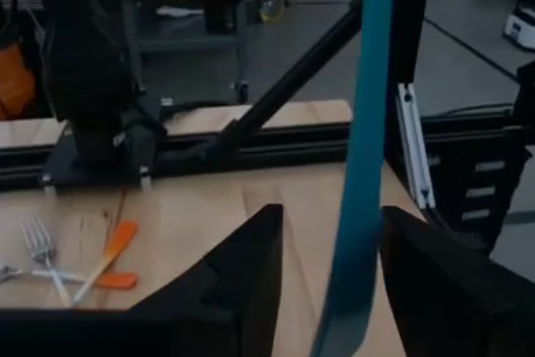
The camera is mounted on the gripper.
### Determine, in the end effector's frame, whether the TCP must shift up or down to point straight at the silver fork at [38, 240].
down

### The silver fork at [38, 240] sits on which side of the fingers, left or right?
left

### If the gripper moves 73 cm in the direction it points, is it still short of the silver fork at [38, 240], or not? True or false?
false

